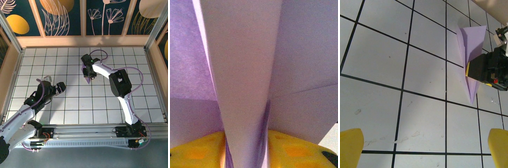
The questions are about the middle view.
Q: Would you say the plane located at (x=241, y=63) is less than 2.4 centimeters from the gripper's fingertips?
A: Nope
